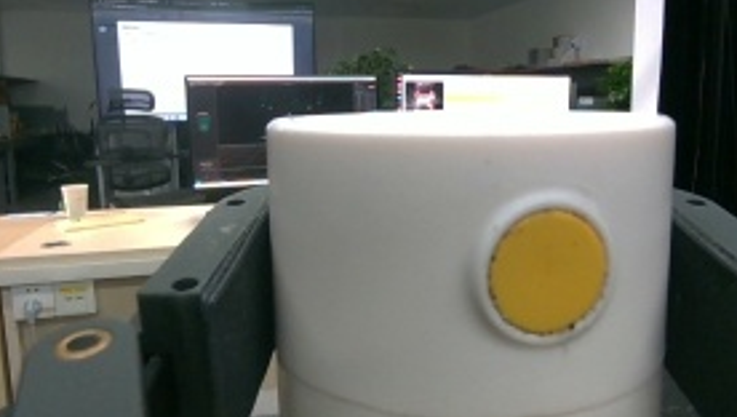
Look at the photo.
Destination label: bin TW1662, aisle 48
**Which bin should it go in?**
Bin TW1662

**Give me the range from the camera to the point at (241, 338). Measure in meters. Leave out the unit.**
0.079

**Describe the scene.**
A large white cylinder with a yellow disc sits between dark gripper fingers in the foreground. Behind it is an office-like room with several screens, a black chair and some green plants. A light wooden desk on the left has a small white cup on it.

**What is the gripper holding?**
It appears to be holding a white cylindrical object with a round yellow disc on its side.

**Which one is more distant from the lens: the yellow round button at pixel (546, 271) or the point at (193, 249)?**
point at (193, 249)

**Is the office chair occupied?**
No, the office chair in the background is empty.

